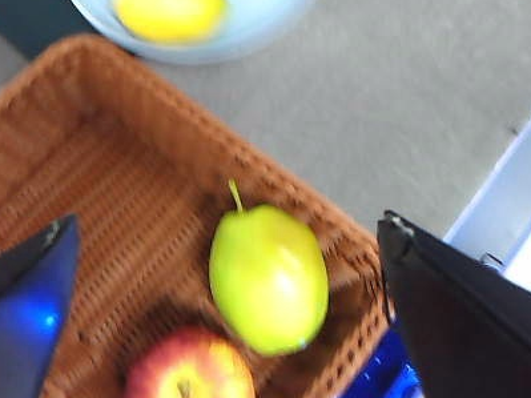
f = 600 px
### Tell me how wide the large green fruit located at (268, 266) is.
Approx. 3 in

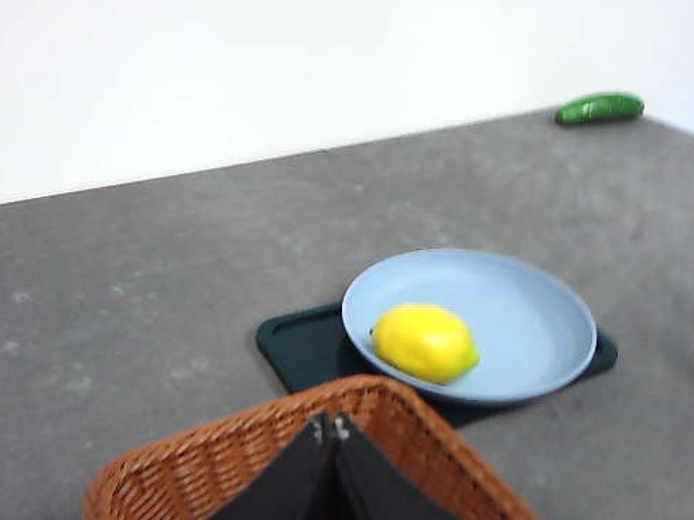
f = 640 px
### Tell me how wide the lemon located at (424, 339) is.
Approx. 2 in

